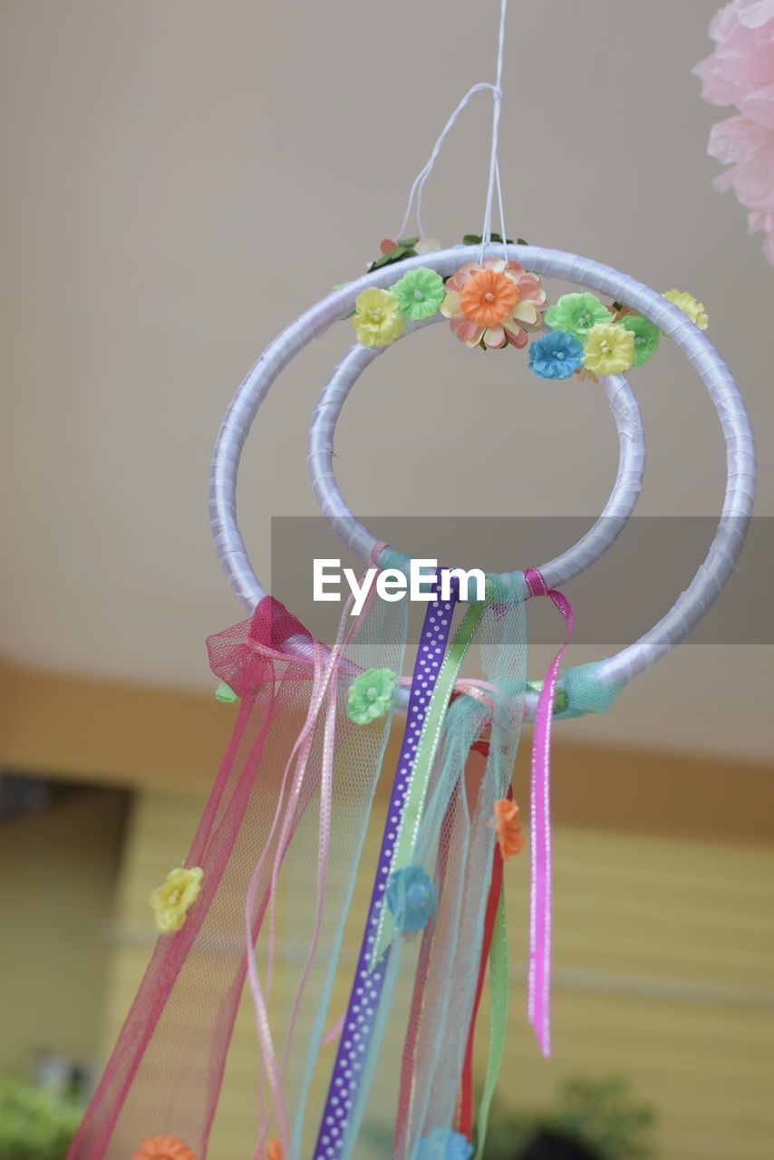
the cluster of artificial flowers at pixel (513, 314) depth (from camera)	34.3 inches
the magenta ribbon at pixel (542, 833) depth (from camera)	31.9 inches
the magenta ribbon at pixel (542, 833) ↔ the cluster of artificial flowers at pixel (513, 314) distance	9.4 inches
estimated depth of the green satin ribbon at pixel (427, 763)	32.6 inches
distance camera to the spot at (563, 324)	34.1 inches
the spot at (487, 744) z-depth	33.9 inches
